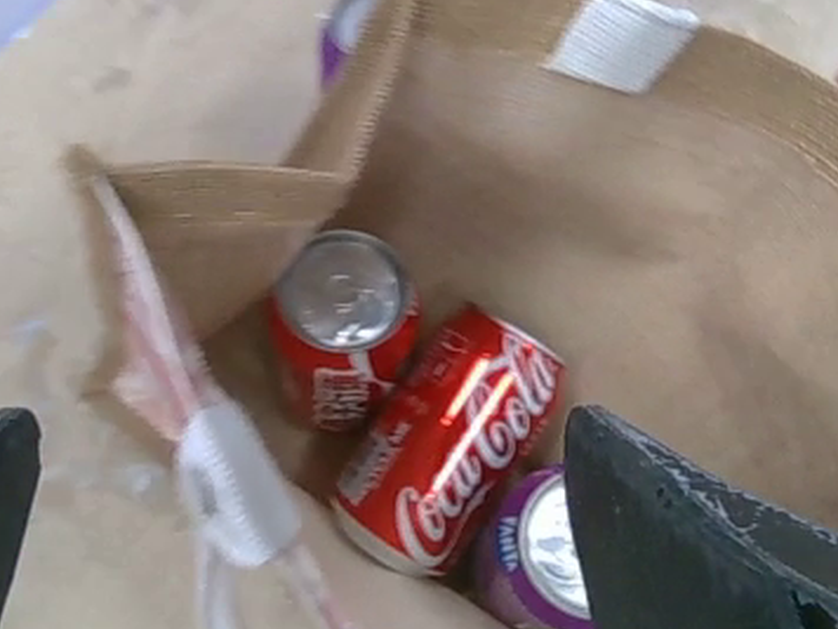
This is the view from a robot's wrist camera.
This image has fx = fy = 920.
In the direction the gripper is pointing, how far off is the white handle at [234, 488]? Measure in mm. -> 24 mm
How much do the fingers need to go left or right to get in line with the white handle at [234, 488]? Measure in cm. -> left: 1.9 cm
